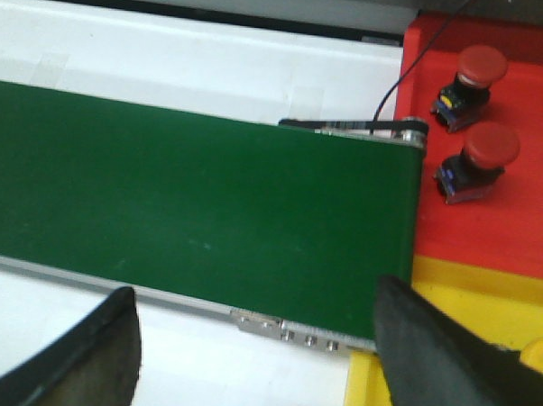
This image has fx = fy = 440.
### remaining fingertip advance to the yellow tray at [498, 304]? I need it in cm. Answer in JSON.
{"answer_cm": 19.5}

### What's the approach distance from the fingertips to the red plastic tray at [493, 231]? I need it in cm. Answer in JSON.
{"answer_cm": 23.7}

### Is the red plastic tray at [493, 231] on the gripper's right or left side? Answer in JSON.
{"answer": "right"}

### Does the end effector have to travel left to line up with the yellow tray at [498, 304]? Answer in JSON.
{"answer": false}

